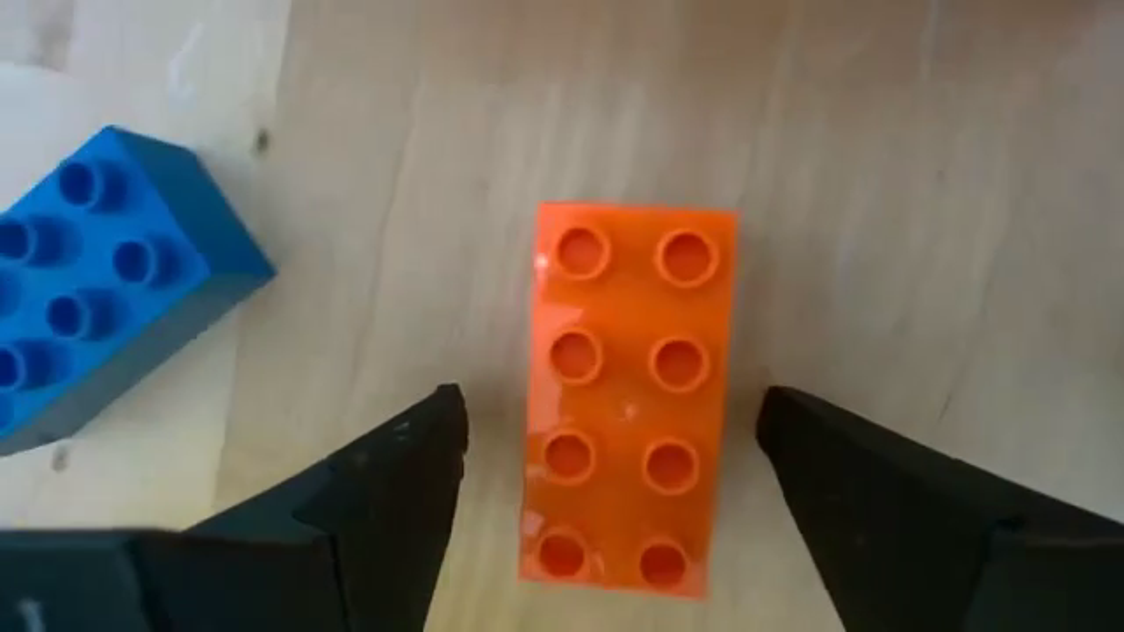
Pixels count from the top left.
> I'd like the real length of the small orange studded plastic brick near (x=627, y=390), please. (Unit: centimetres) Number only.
5.5
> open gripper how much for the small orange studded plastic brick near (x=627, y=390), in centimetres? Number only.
2.8
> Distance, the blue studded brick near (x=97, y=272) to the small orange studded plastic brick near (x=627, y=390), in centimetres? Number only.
8.8
